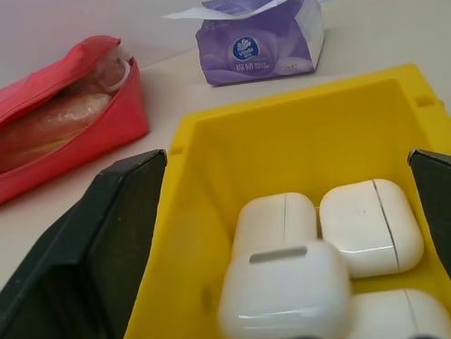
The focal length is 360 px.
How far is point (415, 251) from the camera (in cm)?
14.6
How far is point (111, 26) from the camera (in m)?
0.481
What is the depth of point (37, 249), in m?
0.062
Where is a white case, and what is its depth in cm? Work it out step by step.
Location: (367, 220)
Edge pixels: (361, 183), (380, 274)
Span in the image = sqrt((380 - 361)^2 + (274 - 183)^2) = 93 px
True span: about 4.4 cm
Distance = focal length * true span / span in the image = 360 * 4.4 / 93 = 17.0 cm
